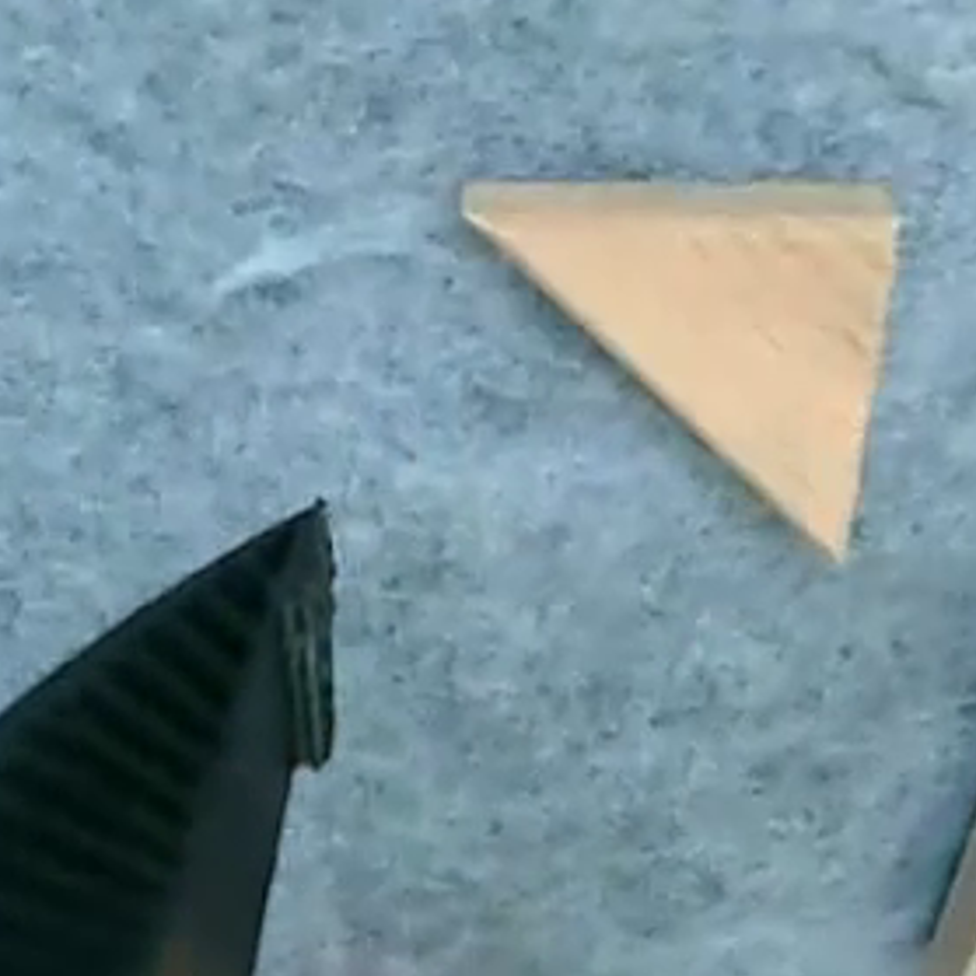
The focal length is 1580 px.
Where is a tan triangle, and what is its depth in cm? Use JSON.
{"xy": [739, 299], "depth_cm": 12.7}
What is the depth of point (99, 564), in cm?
15.5
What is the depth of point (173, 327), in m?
0.141
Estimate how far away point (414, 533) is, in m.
0.152
